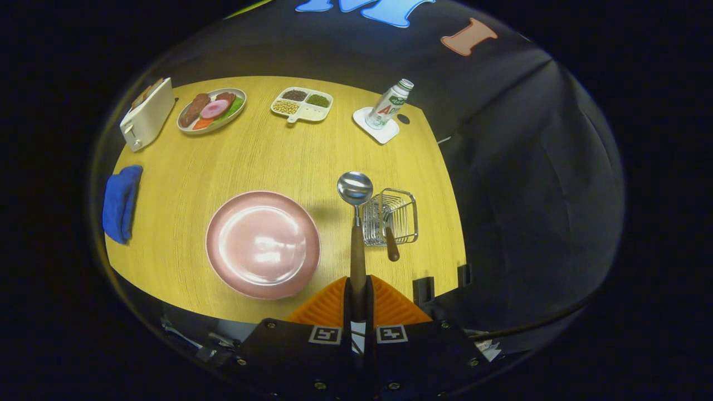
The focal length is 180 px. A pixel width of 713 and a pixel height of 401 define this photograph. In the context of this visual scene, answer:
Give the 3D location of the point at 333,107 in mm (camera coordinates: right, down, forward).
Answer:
(-88, -368, 499)

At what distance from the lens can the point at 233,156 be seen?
1.047ft

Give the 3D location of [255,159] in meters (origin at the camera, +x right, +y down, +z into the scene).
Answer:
(-0.232, -0.123, 0.341)

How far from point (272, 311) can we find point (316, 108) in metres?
0.586

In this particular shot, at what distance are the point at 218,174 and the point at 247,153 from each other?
0.284 ft

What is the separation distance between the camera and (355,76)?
0.510m

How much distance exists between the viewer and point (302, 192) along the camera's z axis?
1.189 feet

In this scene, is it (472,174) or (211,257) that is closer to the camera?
(211,257)

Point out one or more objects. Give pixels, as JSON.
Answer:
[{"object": "spoon", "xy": [356, 223]}, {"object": "wire cutlery holder", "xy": [391, 216]}]

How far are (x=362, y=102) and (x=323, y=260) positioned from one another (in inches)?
24.12

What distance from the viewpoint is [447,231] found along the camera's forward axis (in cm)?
49.4

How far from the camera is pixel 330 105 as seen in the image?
0.471 m

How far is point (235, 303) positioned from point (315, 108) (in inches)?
22.97

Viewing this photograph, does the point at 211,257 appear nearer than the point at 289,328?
No

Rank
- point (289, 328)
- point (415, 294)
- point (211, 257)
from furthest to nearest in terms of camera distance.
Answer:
1. point (415, 294)
2. point (211, 257)
3. point (289, 328)

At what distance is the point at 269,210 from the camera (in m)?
0.309

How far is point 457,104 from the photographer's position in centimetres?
62.0

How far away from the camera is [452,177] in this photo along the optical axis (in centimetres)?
86.3
